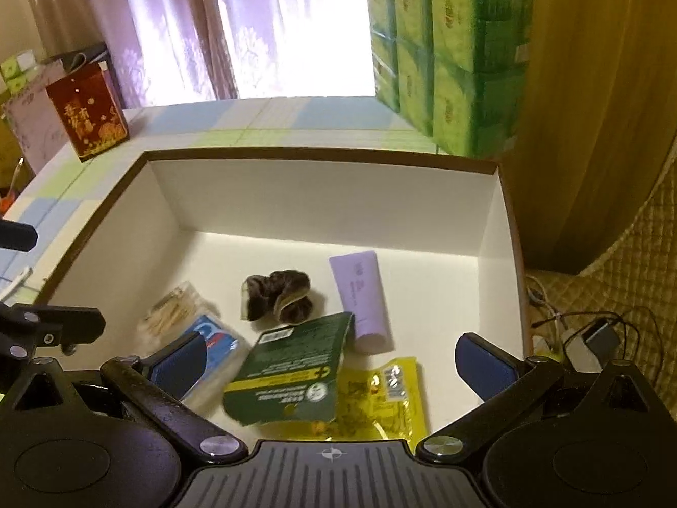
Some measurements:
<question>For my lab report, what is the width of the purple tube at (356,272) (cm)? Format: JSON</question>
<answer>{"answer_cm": 3.4}</answer>
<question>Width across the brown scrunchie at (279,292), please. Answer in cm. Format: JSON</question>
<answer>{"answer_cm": 5.7}</answer>
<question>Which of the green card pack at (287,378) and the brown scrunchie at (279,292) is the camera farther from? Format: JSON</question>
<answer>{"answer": "brown scrunchie"}</answer>
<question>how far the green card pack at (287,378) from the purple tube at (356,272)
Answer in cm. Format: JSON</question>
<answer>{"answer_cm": 12.9}</answer>
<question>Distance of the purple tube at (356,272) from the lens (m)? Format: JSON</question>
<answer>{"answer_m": 0.349}</answer>
